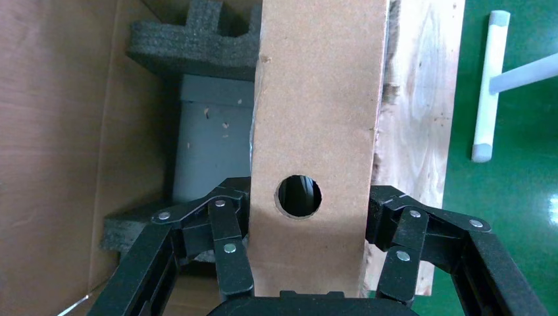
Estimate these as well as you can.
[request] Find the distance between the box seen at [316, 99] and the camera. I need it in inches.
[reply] The depth is 4.6 inches.
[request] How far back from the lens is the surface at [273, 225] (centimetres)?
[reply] The depth is 12.1 centimetres.
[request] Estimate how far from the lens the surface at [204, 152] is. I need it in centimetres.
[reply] Roughly 43.2 centimetres from the viewpoint.
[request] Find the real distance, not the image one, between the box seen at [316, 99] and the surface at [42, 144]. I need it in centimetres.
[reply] About 27.1 centimetres, straight-line.
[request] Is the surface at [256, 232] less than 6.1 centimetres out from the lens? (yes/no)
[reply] No
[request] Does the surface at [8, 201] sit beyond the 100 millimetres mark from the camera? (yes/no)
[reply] Yes
